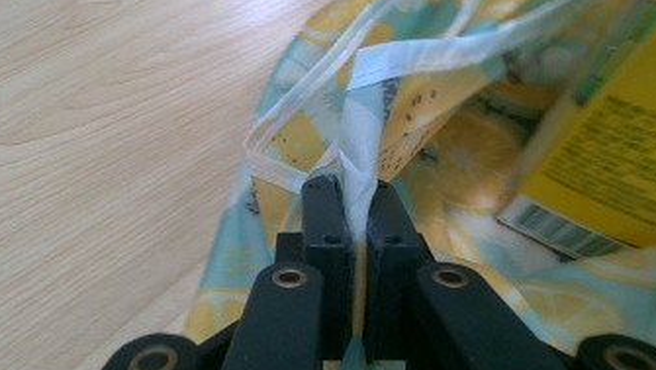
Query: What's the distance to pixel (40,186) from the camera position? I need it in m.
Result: 0.165 m.
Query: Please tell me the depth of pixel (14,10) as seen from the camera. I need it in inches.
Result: 8.6 in.
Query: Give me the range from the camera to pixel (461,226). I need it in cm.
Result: 16.3 cm.
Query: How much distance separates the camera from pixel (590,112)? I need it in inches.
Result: 4.6 in.
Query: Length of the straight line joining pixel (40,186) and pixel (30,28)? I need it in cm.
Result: 10.3 cm.
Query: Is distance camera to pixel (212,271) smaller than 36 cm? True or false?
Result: True.
